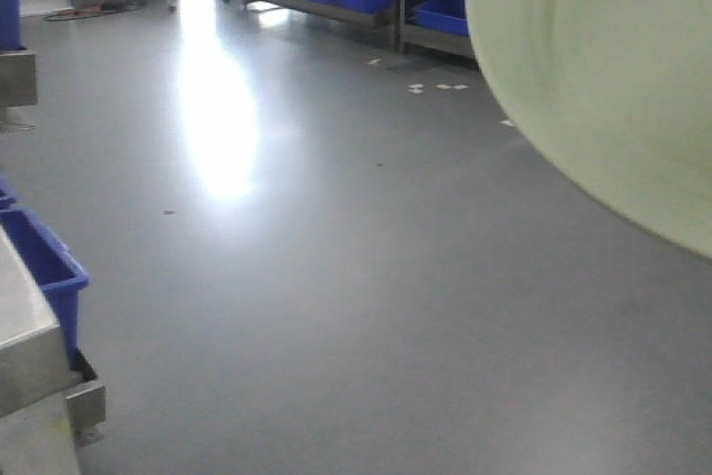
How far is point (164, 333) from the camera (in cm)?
152.3
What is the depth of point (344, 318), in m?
1.57
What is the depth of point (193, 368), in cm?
140.3
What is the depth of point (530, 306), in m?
1.59
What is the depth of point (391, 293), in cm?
165.0
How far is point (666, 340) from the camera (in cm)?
143.6
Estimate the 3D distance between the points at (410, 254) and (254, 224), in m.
0.50
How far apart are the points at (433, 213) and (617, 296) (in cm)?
63.3
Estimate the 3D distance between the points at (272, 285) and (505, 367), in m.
0.64
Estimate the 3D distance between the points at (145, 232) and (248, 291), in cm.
53.6
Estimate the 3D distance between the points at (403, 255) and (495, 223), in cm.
31.7
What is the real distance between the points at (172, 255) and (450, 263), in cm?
78.9
